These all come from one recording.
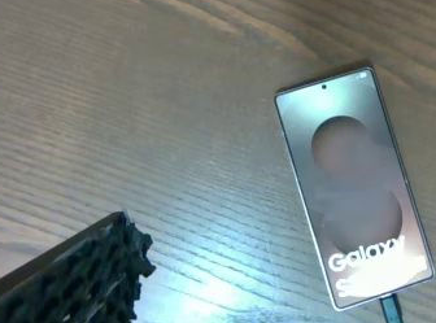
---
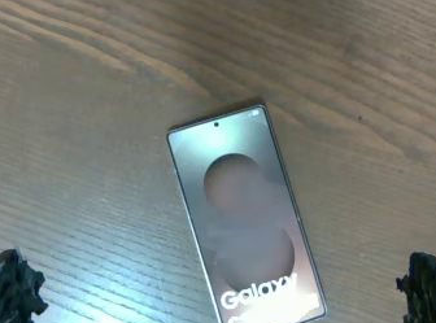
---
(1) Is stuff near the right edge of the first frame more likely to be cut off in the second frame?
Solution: no
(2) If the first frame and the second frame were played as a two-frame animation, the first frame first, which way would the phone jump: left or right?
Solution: left
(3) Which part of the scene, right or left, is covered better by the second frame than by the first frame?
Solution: right
